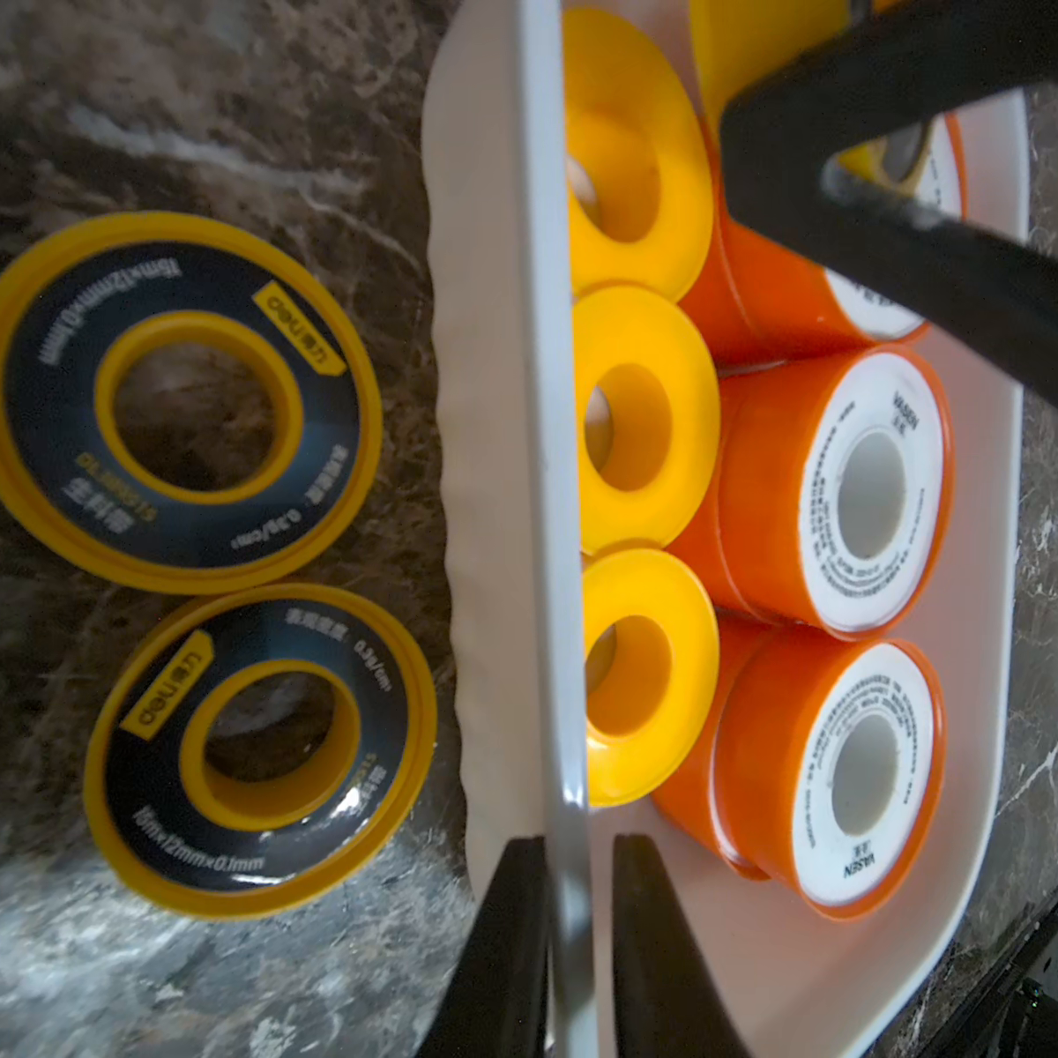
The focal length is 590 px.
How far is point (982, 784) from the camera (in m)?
0.181
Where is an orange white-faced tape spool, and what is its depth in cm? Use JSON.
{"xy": [828, 755], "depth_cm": 15.2}
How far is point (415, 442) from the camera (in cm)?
13.5
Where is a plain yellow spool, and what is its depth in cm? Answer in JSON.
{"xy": [651, 666], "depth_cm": 14.7}
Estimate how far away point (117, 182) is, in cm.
10.1
